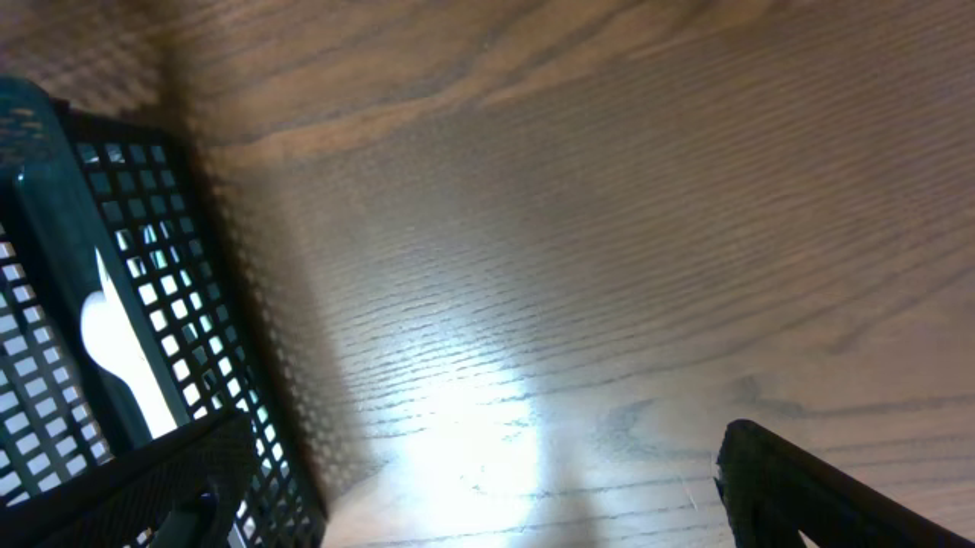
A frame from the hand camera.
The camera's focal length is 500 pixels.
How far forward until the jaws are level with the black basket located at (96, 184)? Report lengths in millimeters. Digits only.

117

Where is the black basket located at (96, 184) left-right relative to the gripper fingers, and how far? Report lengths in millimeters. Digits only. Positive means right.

-153

